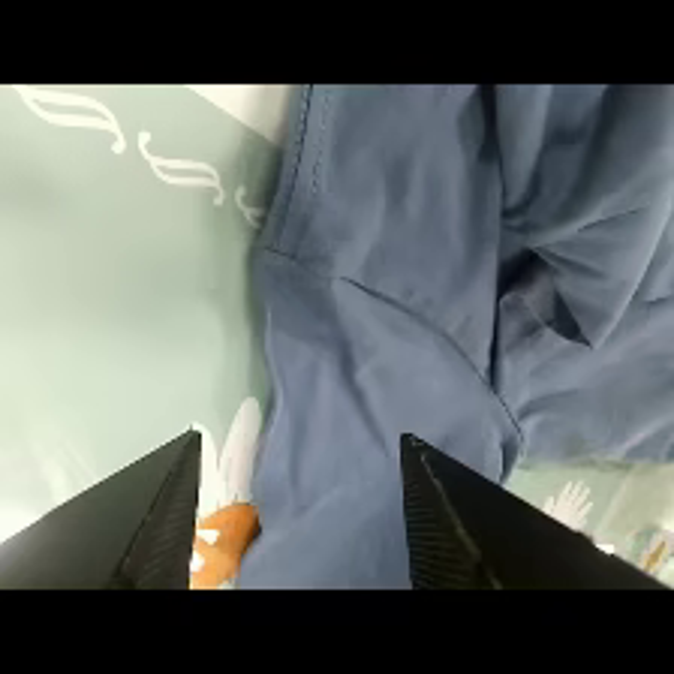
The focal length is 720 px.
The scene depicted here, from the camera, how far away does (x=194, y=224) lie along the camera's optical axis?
0.203 m

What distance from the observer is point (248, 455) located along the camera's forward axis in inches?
10.10

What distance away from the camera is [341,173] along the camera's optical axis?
0.758 ft

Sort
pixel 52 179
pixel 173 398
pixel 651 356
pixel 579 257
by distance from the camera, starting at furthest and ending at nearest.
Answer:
pixel 651 356 → pixel 579 257 → pixel 173 398 → pixel 52 179

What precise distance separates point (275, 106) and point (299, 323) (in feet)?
0.243

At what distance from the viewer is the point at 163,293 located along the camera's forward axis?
205mm

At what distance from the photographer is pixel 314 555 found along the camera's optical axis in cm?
31.3

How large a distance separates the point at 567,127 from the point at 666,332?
0.262 m

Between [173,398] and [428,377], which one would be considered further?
[428,377]

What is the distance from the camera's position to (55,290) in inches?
7.21

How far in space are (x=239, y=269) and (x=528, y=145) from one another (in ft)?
0.426

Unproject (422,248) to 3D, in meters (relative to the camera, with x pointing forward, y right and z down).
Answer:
(0.277, 0.042, -0.038)

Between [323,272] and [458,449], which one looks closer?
[323,272]

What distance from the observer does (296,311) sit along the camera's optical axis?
9.64 inches

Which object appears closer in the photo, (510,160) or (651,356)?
(510,160)

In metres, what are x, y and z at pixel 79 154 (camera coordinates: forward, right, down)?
(0.173, -0.056, -0.046)

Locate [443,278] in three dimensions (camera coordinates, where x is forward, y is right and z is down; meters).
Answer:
(0.294, 0.053, -0.029)

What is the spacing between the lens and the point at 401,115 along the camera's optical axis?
240 millimetres

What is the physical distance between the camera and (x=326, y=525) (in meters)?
0.310

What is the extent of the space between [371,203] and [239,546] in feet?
0.447

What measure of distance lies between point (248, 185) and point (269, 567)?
161 mm

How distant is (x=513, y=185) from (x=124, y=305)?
16.7 centimetres

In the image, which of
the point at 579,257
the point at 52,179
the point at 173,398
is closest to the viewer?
the point at 52,179
